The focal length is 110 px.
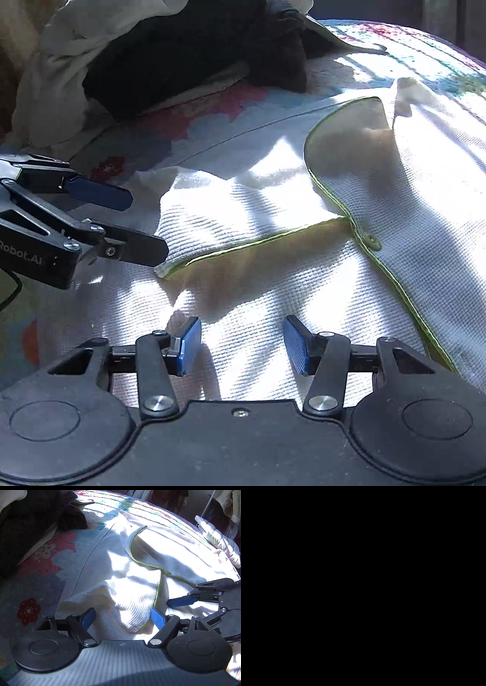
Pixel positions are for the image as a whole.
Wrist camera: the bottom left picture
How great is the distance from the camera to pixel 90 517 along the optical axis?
32.1 centimetres

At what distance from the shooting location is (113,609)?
161mm

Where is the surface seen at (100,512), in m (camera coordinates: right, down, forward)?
(-0.083, -0.269, 0.362)

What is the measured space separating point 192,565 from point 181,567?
0.061 metres

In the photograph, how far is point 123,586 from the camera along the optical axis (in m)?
0.173

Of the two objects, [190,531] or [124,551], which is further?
[190,531]

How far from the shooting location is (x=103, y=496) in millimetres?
544

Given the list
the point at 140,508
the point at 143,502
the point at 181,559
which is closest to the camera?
the point at 181,559

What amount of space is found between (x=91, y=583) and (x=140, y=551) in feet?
0.446

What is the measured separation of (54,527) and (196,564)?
0.429 metres

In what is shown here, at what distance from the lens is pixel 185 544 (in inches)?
14.38

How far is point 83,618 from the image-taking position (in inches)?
4.22

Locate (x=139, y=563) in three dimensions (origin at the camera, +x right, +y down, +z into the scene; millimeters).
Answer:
(37, -42, 231)

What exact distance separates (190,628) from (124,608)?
96 mm

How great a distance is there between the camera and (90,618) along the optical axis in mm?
126

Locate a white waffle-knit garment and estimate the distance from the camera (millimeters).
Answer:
(173, 558), 273 millimeters

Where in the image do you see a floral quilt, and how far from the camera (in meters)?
(45,565), 0.186 meters

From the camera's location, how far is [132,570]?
21.9cm

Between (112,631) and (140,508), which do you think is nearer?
(112,631)
